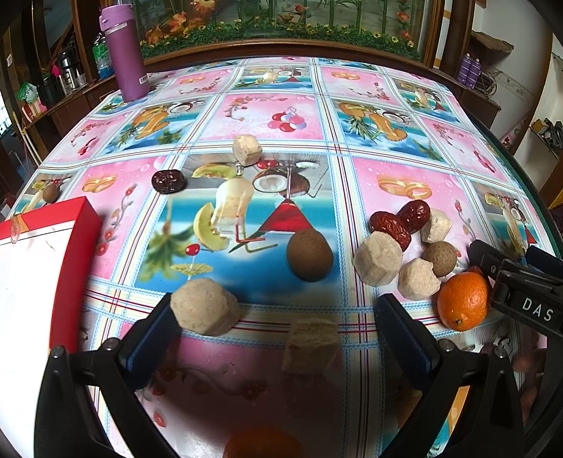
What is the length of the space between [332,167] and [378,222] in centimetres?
6.8

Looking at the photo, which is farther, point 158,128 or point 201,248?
point 158,128

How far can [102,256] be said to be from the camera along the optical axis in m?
0.124

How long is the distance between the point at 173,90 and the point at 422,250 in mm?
428

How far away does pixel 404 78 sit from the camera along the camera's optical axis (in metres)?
0.346

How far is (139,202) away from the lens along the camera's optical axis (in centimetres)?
15.4

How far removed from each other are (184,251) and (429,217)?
15.4 centimetres

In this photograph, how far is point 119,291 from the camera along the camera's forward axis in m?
0.110

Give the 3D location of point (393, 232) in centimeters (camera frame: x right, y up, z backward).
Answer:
(6.6, -0.2, -12.1)

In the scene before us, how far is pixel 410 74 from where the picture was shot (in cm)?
36.2

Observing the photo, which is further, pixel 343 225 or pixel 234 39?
pixel 234 39

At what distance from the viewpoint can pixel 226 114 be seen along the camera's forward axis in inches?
9.23

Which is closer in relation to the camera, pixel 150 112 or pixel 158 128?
pixel 158 128

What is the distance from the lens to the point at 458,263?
126 mm

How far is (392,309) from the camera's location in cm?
9.0

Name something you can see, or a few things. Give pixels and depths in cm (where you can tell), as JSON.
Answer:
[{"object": "beige fruit chunk", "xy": [204, 310], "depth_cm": 8.4}, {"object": "small brown fruit", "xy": [51, 193]}, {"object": "brown round fruit", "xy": [310, 254], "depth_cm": 10.9}, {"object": "dark dried fruit", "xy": [168, 182], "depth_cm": 14.9}, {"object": "purple bottle", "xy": [125, 53]}, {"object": "brown ball", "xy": [441, 258], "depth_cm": 10.9}]

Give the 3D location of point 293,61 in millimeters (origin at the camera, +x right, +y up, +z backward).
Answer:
(24, 335, -363)

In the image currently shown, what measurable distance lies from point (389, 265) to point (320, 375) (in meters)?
0.065
